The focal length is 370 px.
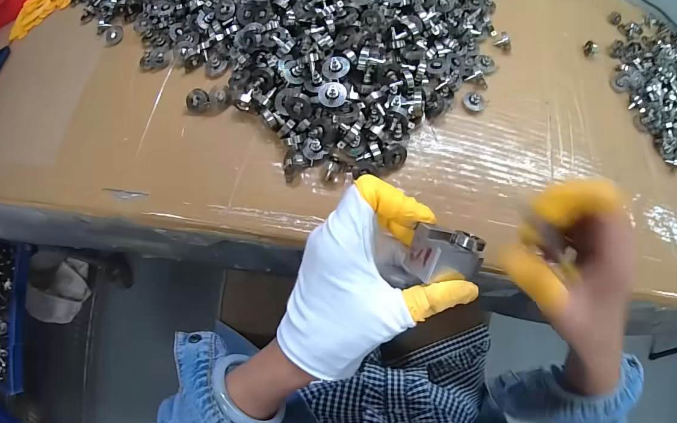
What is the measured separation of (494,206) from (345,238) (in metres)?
0.161

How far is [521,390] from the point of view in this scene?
300 millimetres

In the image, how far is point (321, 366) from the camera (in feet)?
0.696

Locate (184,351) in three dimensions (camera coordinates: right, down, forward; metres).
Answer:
(-0.141, 0.117, 0.293)

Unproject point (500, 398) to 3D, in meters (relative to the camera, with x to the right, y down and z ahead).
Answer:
(0.152, 0.178, 0.298)

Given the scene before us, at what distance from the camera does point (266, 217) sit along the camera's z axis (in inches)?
11.49

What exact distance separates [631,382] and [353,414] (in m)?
0.276

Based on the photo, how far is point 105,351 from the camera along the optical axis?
35.60 inches

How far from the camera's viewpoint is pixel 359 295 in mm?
203

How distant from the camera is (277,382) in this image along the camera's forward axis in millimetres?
227

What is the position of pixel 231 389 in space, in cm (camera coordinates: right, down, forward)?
(-8.5, 12.8, 24.8)

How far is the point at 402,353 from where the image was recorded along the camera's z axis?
1.556 feet

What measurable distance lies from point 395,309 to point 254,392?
0.402ft

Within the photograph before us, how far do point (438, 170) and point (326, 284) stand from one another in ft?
0.504

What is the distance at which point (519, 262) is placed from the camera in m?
0.174

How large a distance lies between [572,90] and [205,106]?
0.373m

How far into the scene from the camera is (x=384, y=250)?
0.779 ft
